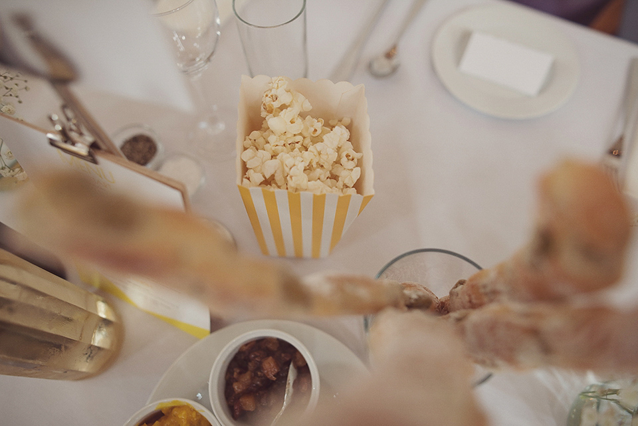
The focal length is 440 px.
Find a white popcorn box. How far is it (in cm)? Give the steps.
Pixel: (306, 208)
Endpoints: (296, 256), (318, 80)
Size in the image = √((318 - 296)² + (256 - 80)²) = 177 px
True size ≈ 13.3 cm
Distance from the camera = focal length · true size / size in the image = 440 · 13.3 / 177 = 33.1 cm
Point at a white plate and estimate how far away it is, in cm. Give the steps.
Pixel: (213, 343)
Endpoints: (159, 379), (351, 351)
Size in the image = √((351 - 159)² + (379 - 351)²) = 194 px
True size ≈ 15.3 cm
Distance from the camera = focal length · true size / size in the image = 440 · 15.3 / 194 = 34.7 cm
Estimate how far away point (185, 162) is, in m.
0.44
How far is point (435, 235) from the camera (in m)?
0.41
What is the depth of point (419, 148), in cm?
45.2
